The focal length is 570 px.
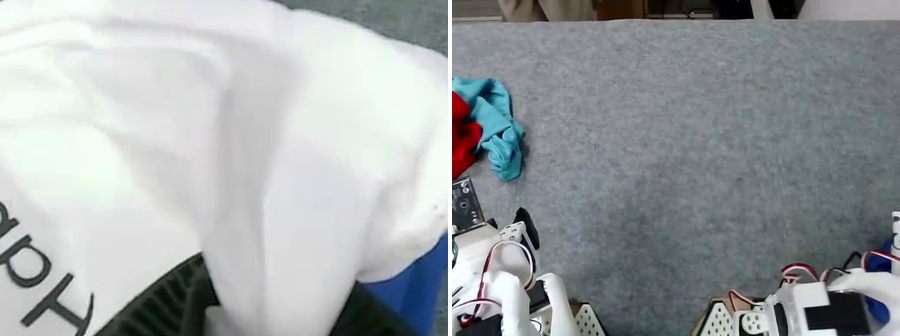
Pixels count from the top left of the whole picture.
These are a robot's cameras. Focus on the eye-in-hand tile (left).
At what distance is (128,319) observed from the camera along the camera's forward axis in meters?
0.107

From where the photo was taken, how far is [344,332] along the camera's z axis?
0.103 m

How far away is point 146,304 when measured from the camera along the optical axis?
4.42 inches

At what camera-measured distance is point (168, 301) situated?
0.115 metres

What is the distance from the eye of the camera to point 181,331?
0.105 m
